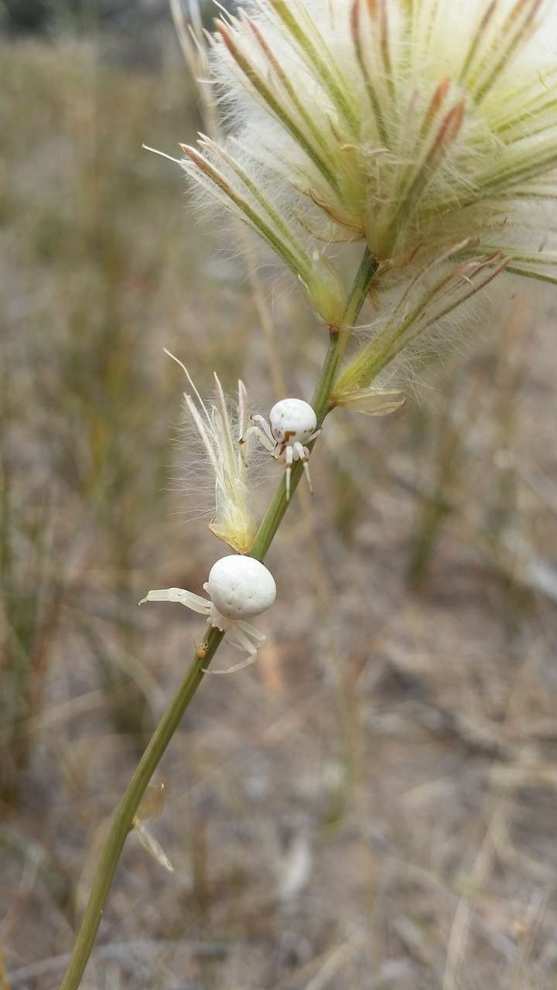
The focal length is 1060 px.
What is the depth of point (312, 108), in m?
0.095
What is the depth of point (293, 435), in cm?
9.3
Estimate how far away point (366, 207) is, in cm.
9.6
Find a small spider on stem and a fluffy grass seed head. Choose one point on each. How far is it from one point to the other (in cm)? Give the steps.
Small spider on stem: at (286, 435), depth ≈ 9.3 cm
Fluffy grass seed head: at (224, 459), depth ≈ 9.8 cm
Offset in the image plane ≈ 0.6 cm
Depth offset = 9.8 − 9.3 = 0.5 cm
Distance = √(offset in the image plane² + depth offset²) = √(0.6² + 0.5²) = 0.8 cm
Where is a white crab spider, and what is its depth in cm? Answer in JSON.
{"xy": [230, 602], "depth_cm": 8.9}
